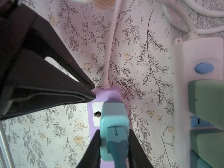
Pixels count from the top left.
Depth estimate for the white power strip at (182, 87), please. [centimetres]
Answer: 12.4
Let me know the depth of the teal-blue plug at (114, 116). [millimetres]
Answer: 79
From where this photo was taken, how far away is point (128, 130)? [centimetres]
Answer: 7.9
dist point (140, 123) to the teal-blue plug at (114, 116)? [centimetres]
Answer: 10.4
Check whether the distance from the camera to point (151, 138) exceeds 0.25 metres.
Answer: nope
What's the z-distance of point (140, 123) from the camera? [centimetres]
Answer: 16.3
